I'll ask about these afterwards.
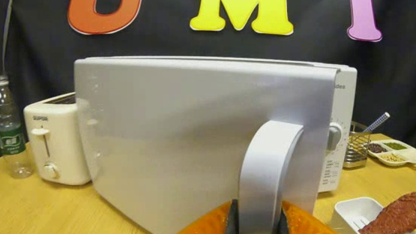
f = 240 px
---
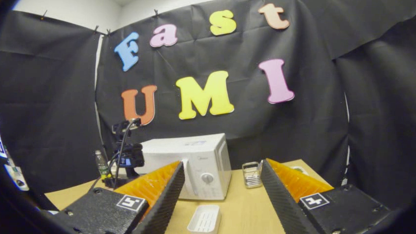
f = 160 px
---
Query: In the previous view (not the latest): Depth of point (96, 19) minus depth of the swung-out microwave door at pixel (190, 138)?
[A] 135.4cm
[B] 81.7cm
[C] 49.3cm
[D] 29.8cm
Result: [C] 49.3cm
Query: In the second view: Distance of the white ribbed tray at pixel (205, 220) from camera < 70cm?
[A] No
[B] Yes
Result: [B] Yes
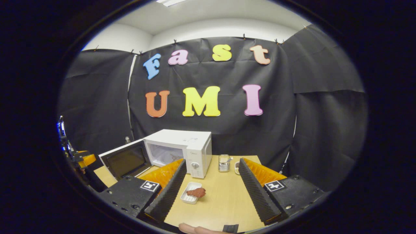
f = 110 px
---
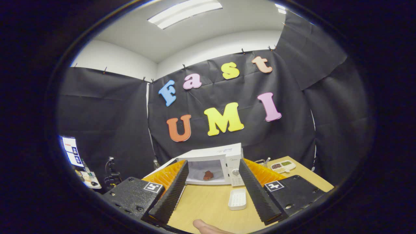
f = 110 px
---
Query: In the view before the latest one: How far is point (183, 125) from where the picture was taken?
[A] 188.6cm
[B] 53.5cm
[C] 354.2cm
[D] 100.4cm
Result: [D] 100.4cm
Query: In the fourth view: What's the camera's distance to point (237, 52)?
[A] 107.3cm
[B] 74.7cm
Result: [A] 107.3cm
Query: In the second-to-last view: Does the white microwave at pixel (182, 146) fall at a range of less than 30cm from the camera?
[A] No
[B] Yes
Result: [A] No
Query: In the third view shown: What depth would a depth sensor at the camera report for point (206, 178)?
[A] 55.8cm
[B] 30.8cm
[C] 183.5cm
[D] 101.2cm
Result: [A] 55.8cm
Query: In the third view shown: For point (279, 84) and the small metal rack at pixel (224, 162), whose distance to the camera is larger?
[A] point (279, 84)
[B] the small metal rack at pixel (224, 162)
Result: [A] point (279, 84)
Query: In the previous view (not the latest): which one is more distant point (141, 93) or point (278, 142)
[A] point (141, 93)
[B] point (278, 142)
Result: [A] point (141, 93)
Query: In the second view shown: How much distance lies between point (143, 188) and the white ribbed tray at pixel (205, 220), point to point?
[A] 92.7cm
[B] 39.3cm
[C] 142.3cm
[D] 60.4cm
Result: [B] 39.3cm
